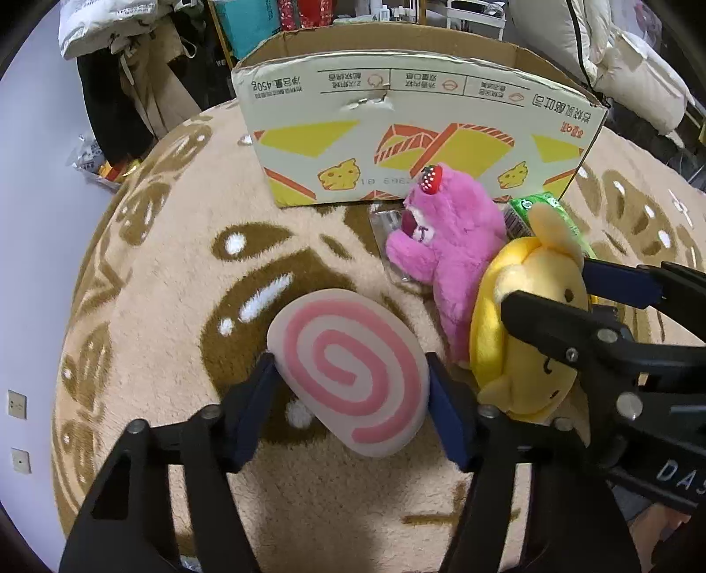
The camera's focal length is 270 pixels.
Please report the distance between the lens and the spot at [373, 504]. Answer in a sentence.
Looking through the camera, the spot at [373, 504] is about 116 mm away.
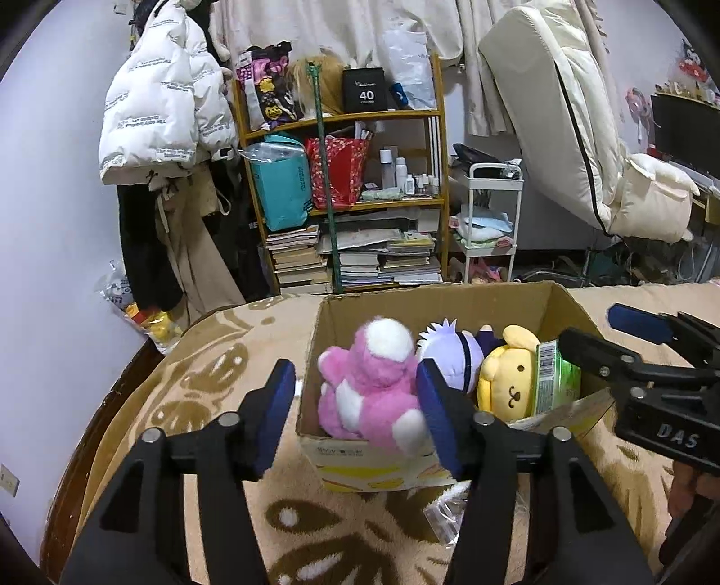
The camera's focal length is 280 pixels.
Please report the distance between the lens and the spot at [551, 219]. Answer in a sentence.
Looking through the camera, the spot at [551, 219] is about 1164 mm away.
